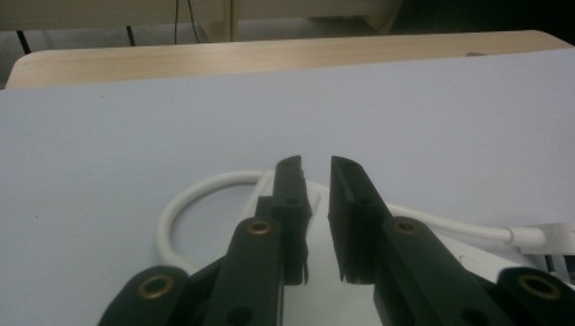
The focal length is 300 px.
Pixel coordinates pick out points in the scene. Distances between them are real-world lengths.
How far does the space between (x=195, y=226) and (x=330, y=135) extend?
0.122 metres

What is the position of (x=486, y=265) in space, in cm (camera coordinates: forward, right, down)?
(13.7, 9.3, 4.8)

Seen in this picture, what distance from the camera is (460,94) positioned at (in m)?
0.301

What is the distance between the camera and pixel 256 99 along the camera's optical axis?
24.6 centimetres

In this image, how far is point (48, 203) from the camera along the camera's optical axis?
159mm

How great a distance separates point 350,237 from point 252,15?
55.39 inches

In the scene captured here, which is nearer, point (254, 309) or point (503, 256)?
point (254, 309)

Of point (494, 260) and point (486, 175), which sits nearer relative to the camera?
point (494, 260)

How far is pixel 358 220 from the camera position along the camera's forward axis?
0.076 m

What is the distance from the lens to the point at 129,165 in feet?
0.603

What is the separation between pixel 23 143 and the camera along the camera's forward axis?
0.603 ft

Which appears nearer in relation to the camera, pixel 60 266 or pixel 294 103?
pixel 60 266

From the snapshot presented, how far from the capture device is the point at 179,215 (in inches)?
6.44

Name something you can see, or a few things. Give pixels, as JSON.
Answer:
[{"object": "looped cord", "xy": [198, 188]}]

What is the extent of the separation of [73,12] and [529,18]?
1.566 m

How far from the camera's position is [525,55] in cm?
39.8

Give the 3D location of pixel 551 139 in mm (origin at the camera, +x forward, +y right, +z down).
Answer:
(269, 243, -22)

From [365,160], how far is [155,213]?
14.4 centimetres
